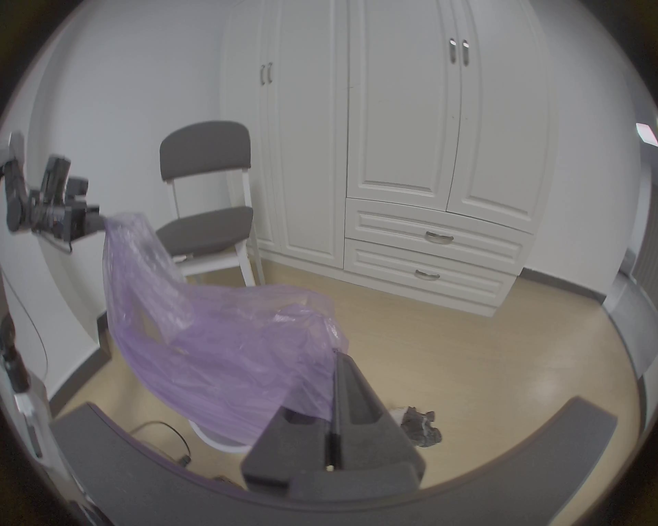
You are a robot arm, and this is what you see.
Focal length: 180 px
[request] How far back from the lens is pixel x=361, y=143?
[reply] About 58.7 cm.
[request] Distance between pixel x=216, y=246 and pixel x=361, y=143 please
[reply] Looks like 60.6 cm.
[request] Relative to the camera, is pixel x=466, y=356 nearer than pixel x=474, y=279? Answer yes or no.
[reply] Yes
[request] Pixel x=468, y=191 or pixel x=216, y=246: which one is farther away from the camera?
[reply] My answer is pixel x=468, y=191.
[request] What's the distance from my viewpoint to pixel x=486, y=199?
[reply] The depth is 48.4 cm.
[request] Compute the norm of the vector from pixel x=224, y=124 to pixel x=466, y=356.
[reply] 129.7 cm
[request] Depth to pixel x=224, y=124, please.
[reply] Roughly 51.9 cm from the viewpoint.
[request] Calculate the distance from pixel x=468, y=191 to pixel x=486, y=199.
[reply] Just about 7.3 cm.
